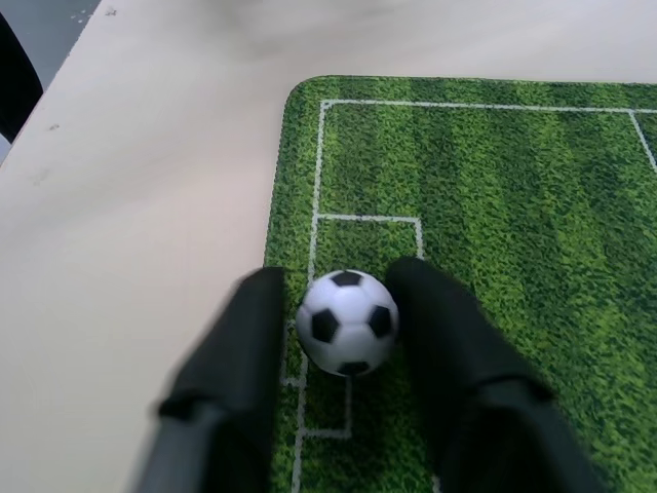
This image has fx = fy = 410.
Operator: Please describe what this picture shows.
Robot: A dark two-fingered gripper is positioned around a miniature black-and-white soccer ball on a green mat printed like a soccer pitch, which lies on a pale surface.
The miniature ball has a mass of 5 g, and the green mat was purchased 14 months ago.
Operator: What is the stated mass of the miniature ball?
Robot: The stated mass of the miniature ball is 5 g.
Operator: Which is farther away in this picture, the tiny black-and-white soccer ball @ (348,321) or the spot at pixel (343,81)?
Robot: My answer is the spot at pixel (343,81).
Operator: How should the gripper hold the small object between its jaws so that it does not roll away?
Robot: Gently but firmly, from opposite sides.
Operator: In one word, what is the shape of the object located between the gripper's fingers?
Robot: Spherical
